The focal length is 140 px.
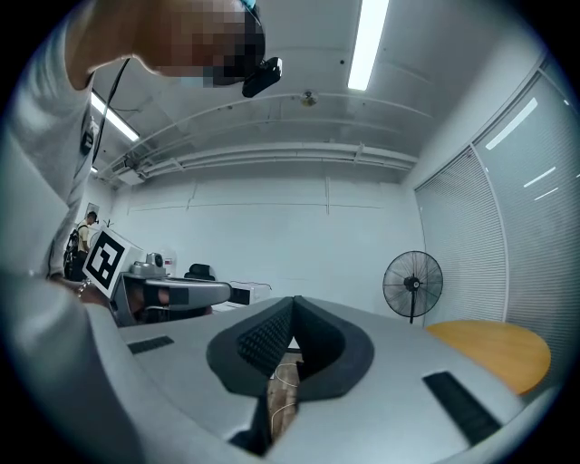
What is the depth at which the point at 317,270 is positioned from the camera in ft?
6.250

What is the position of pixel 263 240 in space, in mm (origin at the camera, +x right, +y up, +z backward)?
(-445, -162, -2070)

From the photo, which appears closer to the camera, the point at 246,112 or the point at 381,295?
the point at 381,295

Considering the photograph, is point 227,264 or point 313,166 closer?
point 227,264

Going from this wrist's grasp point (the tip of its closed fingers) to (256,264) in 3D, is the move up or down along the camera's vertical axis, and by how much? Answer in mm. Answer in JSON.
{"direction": "down", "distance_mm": 459}

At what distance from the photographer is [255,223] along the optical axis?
2150 millimetres

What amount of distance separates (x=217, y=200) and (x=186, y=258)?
1.213 metres

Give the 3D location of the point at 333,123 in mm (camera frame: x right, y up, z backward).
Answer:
(733, 1920, -2063)

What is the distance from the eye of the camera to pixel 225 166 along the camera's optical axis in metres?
2.526

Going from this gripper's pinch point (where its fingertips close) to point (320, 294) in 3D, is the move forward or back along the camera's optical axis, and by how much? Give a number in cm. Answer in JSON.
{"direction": "forward", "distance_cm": 171.5}

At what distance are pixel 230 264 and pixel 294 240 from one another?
1.076 m

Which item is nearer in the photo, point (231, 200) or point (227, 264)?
point (227, 264)

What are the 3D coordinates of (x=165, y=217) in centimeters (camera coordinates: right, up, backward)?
(-277.4, 28.5, -236.8)

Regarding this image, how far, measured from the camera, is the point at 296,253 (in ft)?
6.516

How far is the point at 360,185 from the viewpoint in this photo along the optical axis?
7.218 ft

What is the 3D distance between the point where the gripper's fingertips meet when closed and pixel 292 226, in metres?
1.989

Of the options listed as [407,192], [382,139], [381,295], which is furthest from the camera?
[382,139]

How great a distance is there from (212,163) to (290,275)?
2.288 metres

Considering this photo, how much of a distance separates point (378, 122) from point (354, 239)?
2.241 metres

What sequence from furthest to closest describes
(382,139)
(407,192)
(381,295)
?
(382,139) > (407,192) > (381,295)

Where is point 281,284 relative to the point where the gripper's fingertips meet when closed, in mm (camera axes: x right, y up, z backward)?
(-151, -725, -1787)

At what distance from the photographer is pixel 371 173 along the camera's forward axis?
2255 mm

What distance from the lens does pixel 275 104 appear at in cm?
193.0

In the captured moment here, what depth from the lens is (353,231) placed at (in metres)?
2.003

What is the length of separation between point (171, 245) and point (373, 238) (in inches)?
143.68

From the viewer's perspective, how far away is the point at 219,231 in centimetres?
216.7

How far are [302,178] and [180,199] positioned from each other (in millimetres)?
2565
